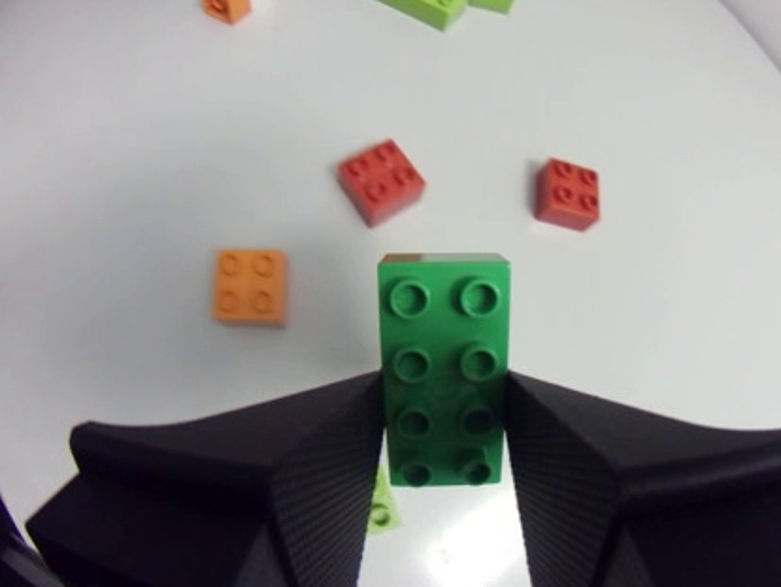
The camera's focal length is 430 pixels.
What distance separates the green brick seen at x=444, y=359 from the camera?
4.0 in from the camera.
What does the green brick seen at x=444, y=359 measure across?
About 1.2 in across.
Please report the distance between the lens and the orange brick seen at x=249, y=285.
It's 6.7 in away.
